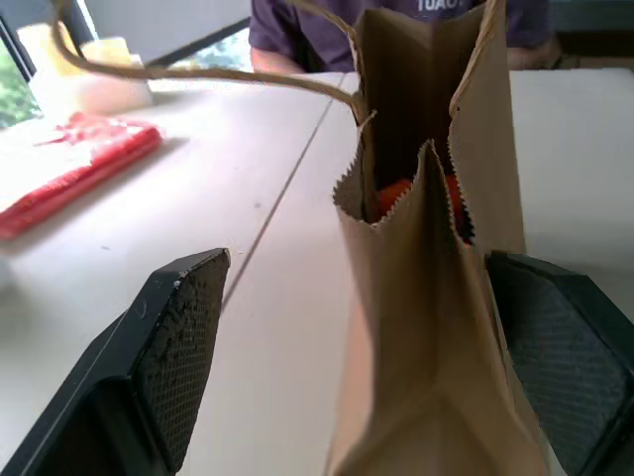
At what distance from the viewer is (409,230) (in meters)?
0.086

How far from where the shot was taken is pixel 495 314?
0.297 feet

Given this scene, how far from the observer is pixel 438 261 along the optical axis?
0.095 m

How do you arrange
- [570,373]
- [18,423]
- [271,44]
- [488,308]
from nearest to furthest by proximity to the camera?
1. [570,373]
2. [488,308]
3. [18,423]
4. [271,44]

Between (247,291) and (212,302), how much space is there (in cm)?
17.5

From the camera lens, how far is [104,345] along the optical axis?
6.1 centimetres

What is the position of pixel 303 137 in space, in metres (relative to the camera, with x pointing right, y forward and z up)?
(-0.015, 0.447, 0.116)

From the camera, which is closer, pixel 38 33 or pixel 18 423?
pixel 18 423

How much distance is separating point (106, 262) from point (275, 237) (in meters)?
0.132

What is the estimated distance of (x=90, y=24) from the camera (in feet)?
2.760

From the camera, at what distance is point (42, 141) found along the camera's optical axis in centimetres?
44.5

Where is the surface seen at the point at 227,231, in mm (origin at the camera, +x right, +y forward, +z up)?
(-72, 318, 6)

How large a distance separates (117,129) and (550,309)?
49.1 centimetres

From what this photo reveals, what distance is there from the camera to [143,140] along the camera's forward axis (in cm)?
44.5

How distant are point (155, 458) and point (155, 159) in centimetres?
42.3

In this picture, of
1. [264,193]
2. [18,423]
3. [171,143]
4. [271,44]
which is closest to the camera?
[18,423]

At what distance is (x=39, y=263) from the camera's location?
310mm

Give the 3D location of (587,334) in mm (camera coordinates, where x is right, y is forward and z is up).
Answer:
(45, 64, -16)

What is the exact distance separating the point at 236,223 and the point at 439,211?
0.832ft

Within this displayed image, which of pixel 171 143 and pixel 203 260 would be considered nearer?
pixel 203 260

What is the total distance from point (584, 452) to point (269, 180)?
0.338m

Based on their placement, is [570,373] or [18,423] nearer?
[570,373]

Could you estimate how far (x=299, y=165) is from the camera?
398 mm
